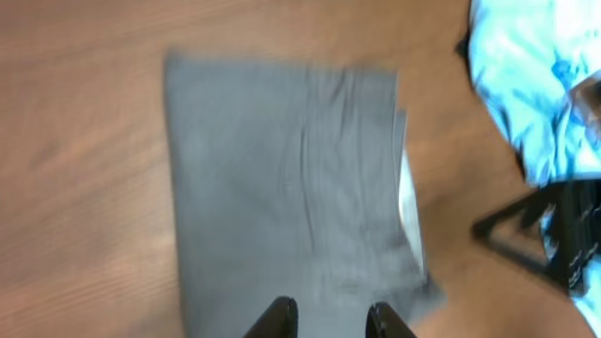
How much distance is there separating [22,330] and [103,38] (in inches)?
11.47

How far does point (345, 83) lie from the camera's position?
0.460 meters

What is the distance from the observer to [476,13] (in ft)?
1.594

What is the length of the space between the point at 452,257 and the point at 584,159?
0.724ft

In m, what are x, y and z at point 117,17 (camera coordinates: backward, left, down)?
(-0.424, 0.189, -0.158)

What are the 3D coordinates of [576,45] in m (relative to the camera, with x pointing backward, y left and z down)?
(-0.504, -0.381, -0.171)

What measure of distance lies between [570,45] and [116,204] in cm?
59.4

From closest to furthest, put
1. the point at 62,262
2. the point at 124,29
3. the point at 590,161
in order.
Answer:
the point at 62,262 < the point at 124,29 < the point at 590,161

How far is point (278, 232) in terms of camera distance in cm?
42.6

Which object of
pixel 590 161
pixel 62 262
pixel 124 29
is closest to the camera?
pixel 62 262

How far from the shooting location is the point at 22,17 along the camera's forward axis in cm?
40.8

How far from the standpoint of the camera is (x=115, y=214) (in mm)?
401

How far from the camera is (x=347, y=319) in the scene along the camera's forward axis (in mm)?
428

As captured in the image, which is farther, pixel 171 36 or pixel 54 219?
pixel 171 36

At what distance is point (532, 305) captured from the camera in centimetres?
47.0

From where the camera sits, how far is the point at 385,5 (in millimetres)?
482

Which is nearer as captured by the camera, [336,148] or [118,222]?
[118,222]

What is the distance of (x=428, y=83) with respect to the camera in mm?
480

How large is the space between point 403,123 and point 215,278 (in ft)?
0.915

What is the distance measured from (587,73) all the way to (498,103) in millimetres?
159

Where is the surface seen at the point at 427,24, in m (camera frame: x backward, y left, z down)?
(-0.489, -0.163, -0.186)

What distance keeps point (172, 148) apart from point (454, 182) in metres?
0.332

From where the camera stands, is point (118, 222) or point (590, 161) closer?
point (118, 222)
